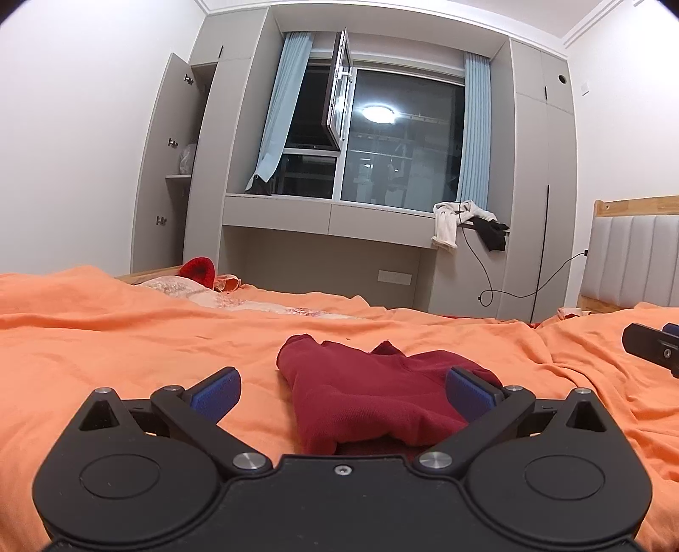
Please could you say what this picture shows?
It shows a bedroom seen from behind a robot-style gripper, with a dark red cloth lying on an orange-covered bed in front of a window and grey cabinets.
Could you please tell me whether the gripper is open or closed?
The gripper is open, with a wide gap between its two fingers.
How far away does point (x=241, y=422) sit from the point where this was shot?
Depth: 30 cm.
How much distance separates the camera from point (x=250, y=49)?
Somewhere near 177 cm.
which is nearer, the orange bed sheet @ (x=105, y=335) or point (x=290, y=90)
Should be the orange bed sheet @ (x=105, y=335).
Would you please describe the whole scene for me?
A black two-fingered gripper is in the foreground, facing a dark red piece of fabric that lies on a bed with orange bedding. Behind the bed are light grey built-in cabinets, one with its door open, around a window with light blue curtains. Some white and black cloth hangs at the window ledge, and a padded headboard with a wooden frame stands on the right.
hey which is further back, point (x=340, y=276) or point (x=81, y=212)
My answer is point (x=340, y=276).
